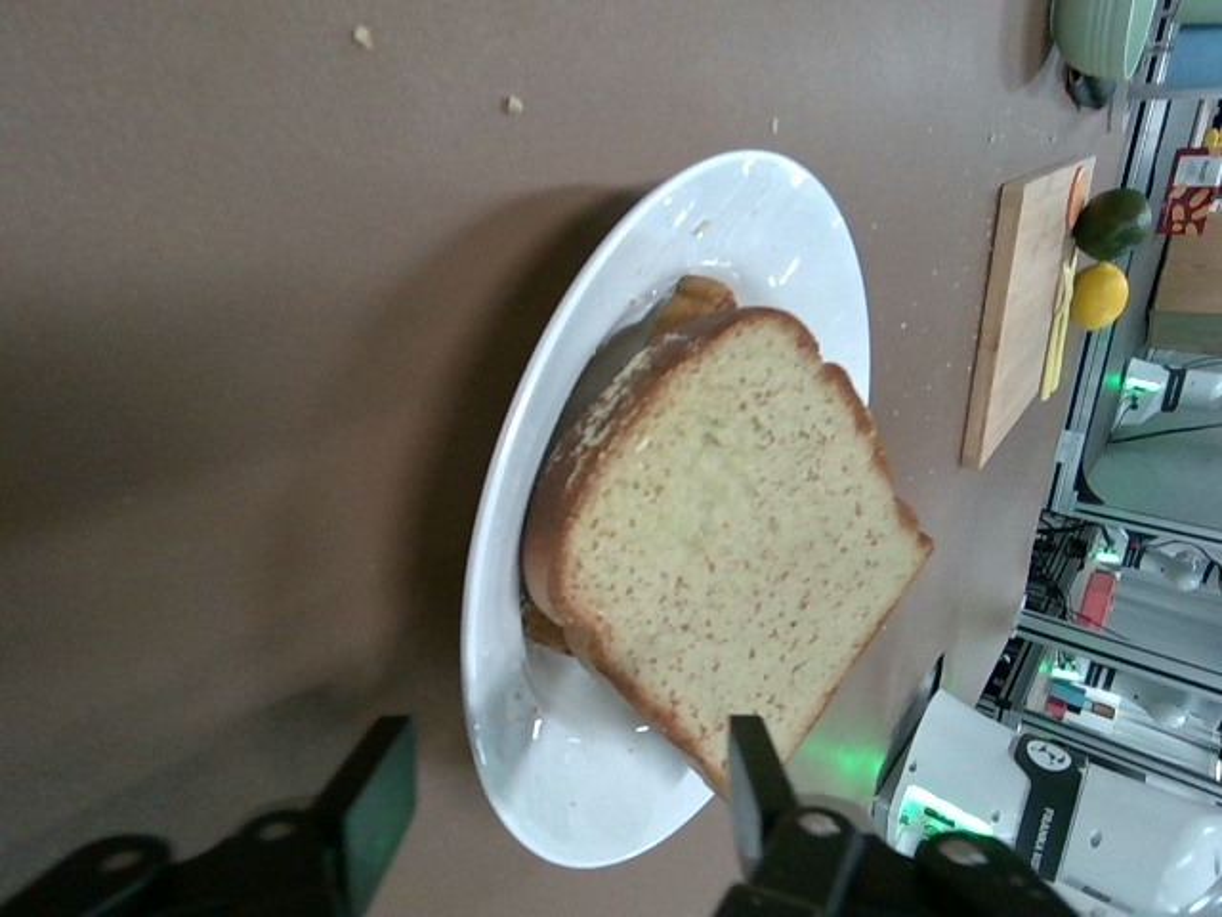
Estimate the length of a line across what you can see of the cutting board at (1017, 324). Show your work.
Real size ≈ 24.8 cm
Endpoints: (992, 453), (1049, 168)
Size in pixels = sqrt((1049 - 992)^2 + (453 - 168)^2) = 291 px
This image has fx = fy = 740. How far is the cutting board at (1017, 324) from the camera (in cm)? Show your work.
Distance from the camera = focal length * real size / size in pixels = 740 * 24.8 / 291 = 63.1 cm
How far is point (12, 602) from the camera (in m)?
0.120
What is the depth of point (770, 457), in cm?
20.0
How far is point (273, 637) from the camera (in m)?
0.159
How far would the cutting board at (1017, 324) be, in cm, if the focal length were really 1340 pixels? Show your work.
Distance from the camera = focal length * real size / size in pixels = 1340 * 24.8 / 291 = 114.2 cm
